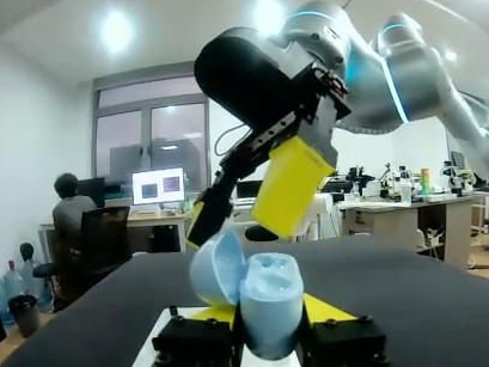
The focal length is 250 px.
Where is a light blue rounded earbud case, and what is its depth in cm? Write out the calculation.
Position in the image: (270, 303)
Edge pixels: (240, 306), (303, 306)
Size in pixels = 303 - 240 = 63 px
Physical size ≈ 2.8 cm
Distance = focal length × physical size / size in pixels = 250 × 2.8 / 63 = 11.1 cm
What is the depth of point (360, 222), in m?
1.632
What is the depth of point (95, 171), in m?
2.625
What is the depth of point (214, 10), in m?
1.666
